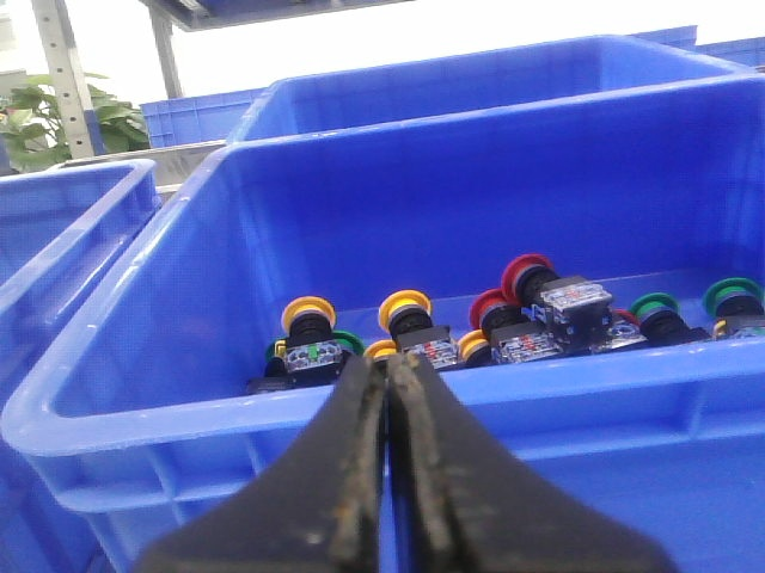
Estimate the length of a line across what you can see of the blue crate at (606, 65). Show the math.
Physical span ≈ 43.3 cm
Opposite edges: (249, 109), (699, 55)
Apparent span = √((699 - 249)² + (109 - 55)²) = 453 px
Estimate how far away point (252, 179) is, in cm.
45.8
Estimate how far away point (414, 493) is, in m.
0.08
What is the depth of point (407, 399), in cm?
9.8
